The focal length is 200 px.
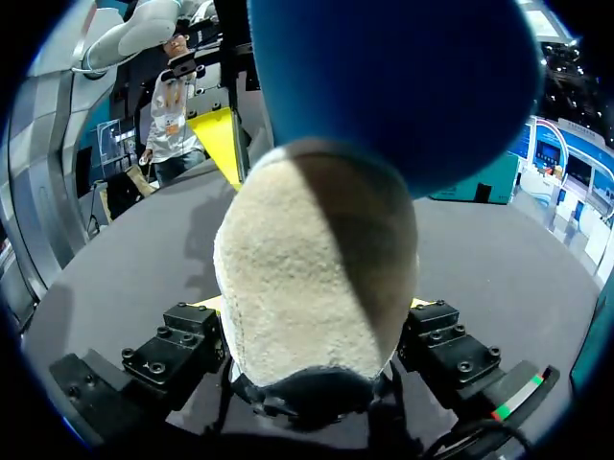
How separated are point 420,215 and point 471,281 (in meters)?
0.153

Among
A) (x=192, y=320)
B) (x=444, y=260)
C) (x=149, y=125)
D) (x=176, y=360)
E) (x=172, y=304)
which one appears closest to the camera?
(x=176, y=360)

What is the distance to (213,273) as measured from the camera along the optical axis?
17.2cm

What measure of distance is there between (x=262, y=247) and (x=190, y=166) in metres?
1.312

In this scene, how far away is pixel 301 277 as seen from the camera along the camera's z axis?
0.050 meters

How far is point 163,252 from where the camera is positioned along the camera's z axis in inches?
7.58

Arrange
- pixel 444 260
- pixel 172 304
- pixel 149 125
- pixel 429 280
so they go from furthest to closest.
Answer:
1. pixel 149 125
2. pixel 444 260
3. pixel 429 280
4. pixel 172 304

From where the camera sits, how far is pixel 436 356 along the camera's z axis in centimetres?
4.7

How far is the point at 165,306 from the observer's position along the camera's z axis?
129mm

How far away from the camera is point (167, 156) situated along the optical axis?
1018 mm

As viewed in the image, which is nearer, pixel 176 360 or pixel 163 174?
pixel 176 360

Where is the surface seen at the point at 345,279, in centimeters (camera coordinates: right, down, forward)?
(0.9, 1.5, 5.1)

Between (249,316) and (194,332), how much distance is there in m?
0.035

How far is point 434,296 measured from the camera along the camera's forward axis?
0.146 meters

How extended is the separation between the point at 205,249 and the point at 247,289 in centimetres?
18.2

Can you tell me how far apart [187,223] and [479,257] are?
0.394 meters

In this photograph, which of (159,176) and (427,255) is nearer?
(427,255)

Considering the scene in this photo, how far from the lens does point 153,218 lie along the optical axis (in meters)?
0.262

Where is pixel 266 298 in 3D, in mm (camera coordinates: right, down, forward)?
(-12, 21, 51)

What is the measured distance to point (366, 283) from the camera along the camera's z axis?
5.2cm

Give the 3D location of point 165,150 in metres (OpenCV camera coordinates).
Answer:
(-0.929, -0.445, 1.000)

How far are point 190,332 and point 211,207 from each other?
0.272 metres
